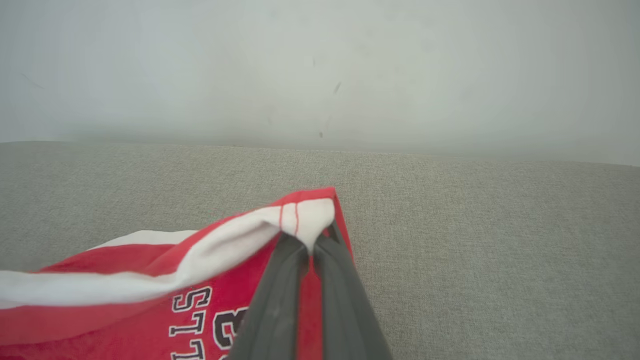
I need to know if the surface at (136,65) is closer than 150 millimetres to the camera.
Nope
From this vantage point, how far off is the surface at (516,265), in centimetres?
18.6 centimetres
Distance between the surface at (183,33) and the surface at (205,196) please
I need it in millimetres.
228 millimetres
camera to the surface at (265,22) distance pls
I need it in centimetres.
28.9 centimetres
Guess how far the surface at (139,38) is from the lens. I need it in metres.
0.329 metres
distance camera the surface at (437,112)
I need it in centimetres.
34.8 centimetres
